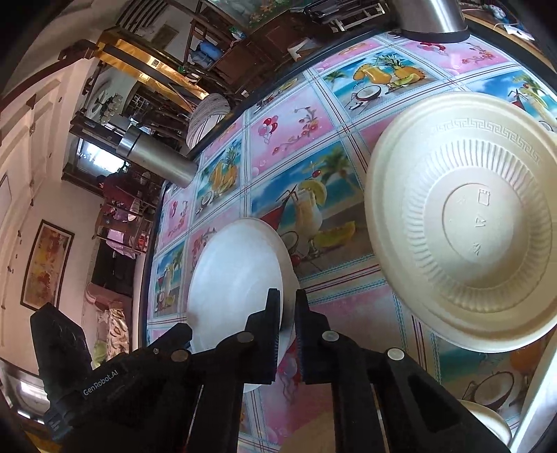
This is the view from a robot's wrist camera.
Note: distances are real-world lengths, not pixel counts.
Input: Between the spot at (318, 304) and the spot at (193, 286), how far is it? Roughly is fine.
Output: 5 in
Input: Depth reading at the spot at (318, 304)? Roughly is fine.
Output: 6 in
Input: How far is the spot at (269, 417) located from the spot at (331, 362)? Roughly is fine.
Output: 5 in
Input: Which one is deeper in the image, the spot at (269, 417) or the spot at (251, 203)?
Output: The spot at (251, 203)
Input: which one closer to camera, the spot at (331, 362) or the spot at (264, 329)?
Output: The spot at (331, 362)
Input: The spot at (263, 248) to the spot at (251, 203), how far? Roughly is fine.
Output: 4 in
